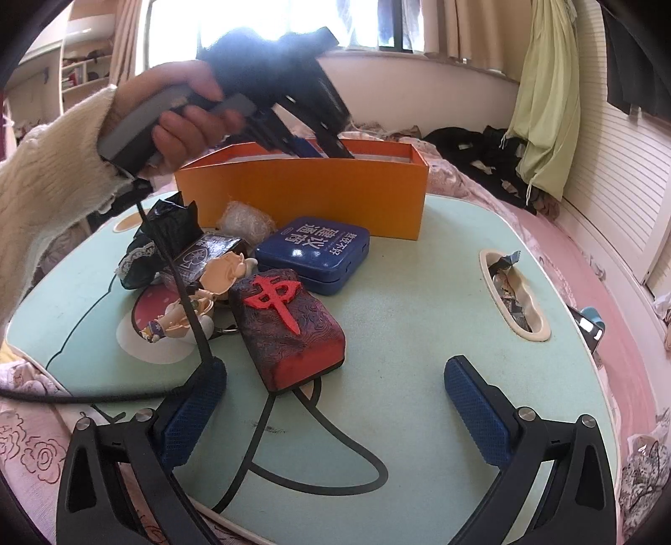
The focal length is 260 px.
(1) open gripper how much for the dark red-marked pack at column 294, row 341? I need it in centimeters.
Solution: Something like 3.8cm.
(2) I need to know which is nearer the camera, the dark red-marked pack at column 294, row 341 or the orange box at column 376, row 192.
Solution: The dark red-marked pack, I think.
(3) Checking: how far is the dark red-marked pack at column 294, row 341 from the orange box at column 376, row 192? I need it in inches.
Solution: Approximately 5.6in.
